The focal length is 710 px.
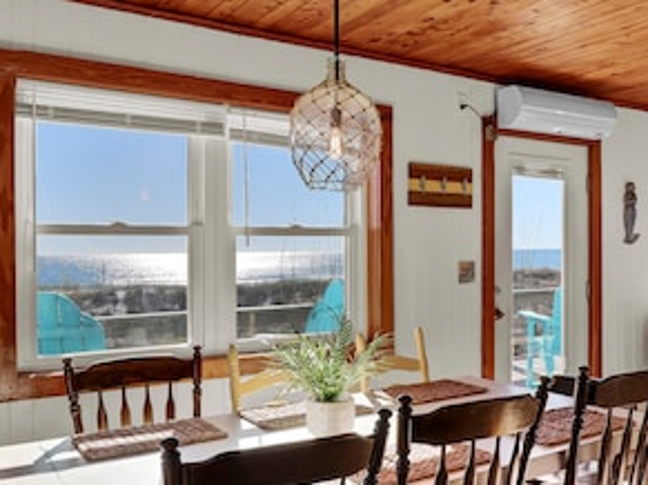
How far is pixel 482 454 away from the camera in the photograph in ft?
6.77

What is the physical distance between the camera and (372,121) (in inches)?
95.8

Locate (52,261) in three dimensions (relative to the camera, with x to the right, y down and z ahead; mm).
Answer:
(-1162, 83, 3237)

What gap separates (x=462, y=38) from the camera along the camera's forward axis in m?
3.66

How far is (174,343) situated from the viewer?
3.48 m

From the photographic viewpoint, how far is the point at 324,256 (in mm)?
3872

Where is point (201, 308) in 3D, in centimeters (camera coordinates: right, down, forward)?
(-57, 32, 350)

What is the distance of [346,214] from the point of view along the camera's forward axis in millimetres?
3936

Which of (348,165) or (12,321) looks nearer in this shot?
(348,165)

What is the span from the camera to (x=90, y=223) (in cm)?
331

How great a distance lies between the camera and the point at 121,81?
3252mm

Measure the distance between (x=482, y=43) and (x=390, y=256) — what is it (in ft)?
4.12

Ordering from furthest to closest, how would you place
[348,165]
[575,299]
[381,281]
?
[575,299]
[381,281]
[348,165]

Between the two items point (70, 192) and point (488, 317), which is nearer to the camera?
point (70, 192)

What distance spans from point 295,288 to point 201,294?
514mm

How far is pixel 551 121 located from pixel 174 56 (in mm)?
2382

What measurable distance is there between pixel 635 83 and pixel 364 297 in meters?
2.34

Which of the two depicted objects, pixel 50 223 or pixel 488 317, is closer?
pixel 50 223

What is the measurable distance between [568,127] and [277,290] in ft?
7.45

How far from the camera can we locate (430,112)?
4187 mm

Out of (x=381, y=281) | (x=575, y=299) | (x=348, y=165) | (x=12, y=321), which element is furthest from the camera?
(x=575, y=299)

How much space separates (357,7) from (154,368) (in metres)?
1.78

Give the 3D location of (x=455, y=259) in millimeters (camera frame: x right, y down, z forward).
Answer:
(807, 102, 4237)
